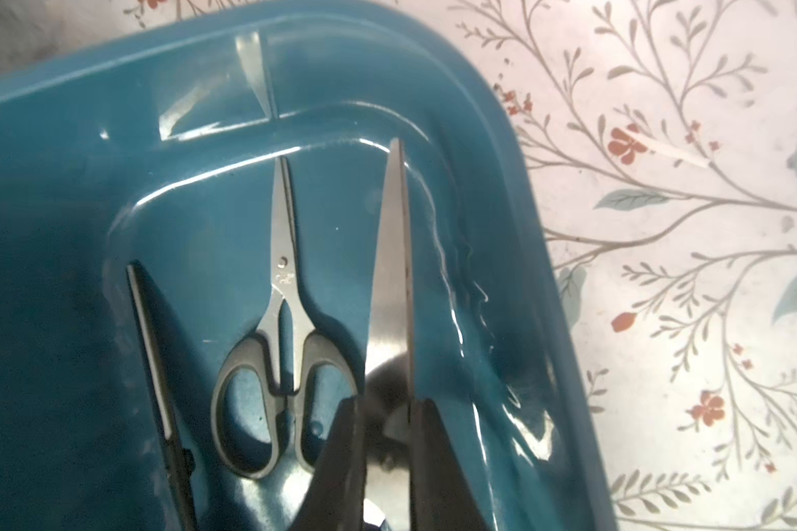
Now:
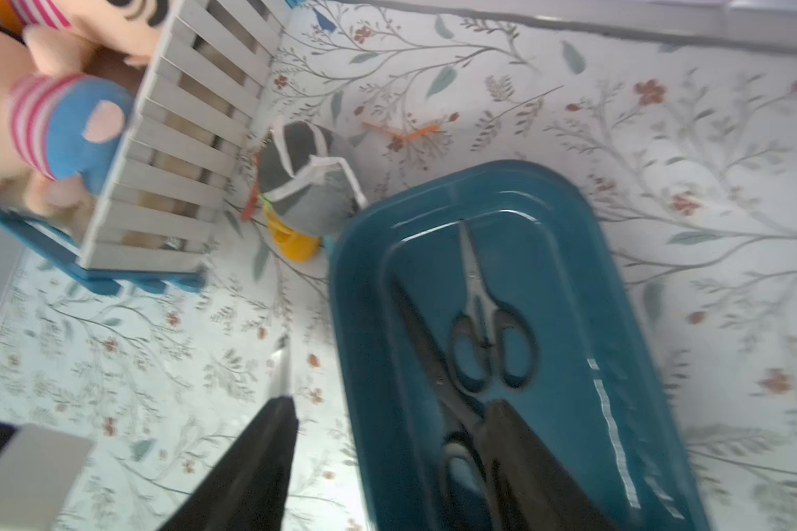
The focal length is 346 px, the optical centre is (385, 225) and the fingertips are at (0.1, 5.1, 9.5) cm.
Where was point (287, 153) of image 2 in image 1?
out of view
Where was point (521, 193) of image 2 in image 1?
[387, 110]
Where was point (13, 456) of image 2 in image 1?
out of view
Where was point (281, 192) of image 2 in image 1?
out of view
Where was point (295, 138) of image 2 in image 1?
out of view
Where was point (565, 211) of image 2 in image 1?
[461, 129]
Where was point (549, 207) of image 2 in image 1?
[430, 136]
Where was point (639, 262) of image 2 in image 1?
[557, 236]
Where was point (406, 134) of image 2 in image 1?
out of view
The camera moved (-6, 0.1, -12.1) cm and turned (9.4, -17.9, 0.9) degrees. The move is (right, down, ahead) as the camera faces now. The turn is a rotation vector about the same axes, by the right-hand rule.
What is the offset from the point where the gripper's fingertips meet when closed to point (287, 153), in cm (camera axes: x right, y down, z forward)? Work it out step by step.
Same point in image 1: out of view, so can't triangulate
Estimated depth ≈ 25.2 cm
Right of the camera ≈ -7.1 cm
Down from the camera ≈ -4.9 cm
Offset = (right, down, depth) - fingertips = (-7.1, -4.9, 25.2) - (0.1, 5.1, 9.5) = (-7.2, -10.0, 15.7) cm
Between the fingers? no
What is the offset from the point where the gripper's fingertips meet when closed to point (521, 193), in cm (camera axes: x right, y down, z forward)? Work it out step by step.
Same point in image 1: (387, 110)
Lens distortion: small
With the camera's turn undone = (387, 110) rotated by (-9.4, 17.9, -0.9) degrees = (495, 166)
Shift in y = 166 - 193 = -27 px
Pixels from centre = 166 - 225 = -59 px
Depth = (focal length · move down - pixels from centre · move ahead) / shift = (346 · 0.1 - (-59) · (-12.1)) / (-27) = (34.6 - 713.9) / (-27) = -679.3 / (-27) = 25.2 cm
Right of the camera ≈ 9.9 cm
Down from the camera ≈ -2.1 cm
Offset = (right, down, depth) - fingertips = (9.9, -2.1, 25.2) - (0.1, 5.1, 9.5) = (9.8, -7.2, 15.7) cm
Between the fingers? no
